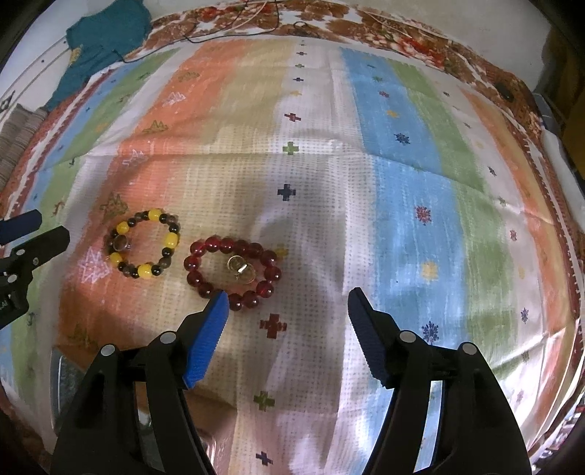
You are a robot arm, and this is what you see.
Q: Find the depth of the spot at (162, 129). Use centimeters. Leave out the unit.
A: 23.7
Q: How much distance separates the camera from the spot at (334, 185)? Use centimeters. Leave out the unit.
A: 20.4
Q: Quick one: the spot at (408, 272) nearer the lens than the spot at (427, 162)? Return a boolean.
A: True
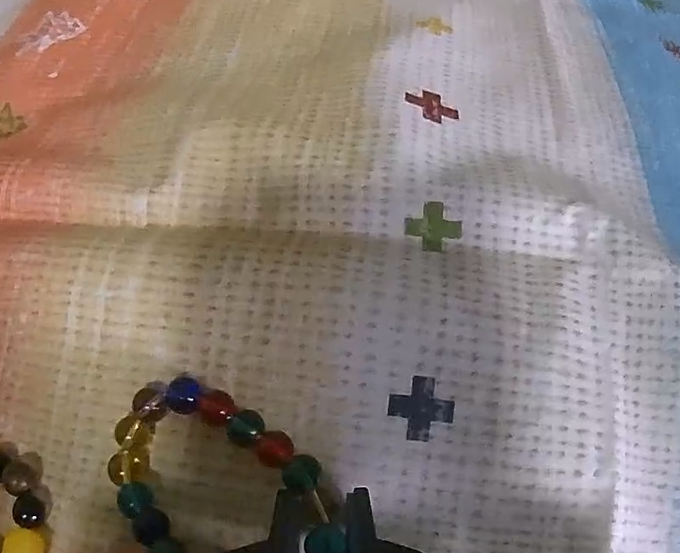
Q: Find the depth of the spot at (535, 59). Use centimeters. Leave out the unit.
A: 20.8
Q: How much distance separates the camera from the spot at (526, 217)? Use centimeters. Leave out the unit.
A: 15.5
Q: Quick one: the spot at (309, 162) nearer the lens than the spot at (208, 496)? Return a boolean.
A: False
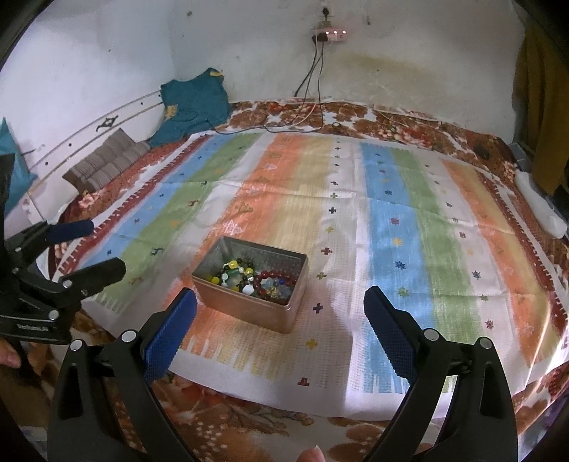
Q: Find the depth of the spot at (169, 289). Use centimeters. Leave out the unit.
A: 31.5
Q: How much distance separates the camera from the spot at (176, 192)? Use centimeters. Leave out the unit.
A: 54.6
Q: Quick one: the spot at (355, 256) nearer the lens than the spot at (387, 67)? Return a boolean.
A: True
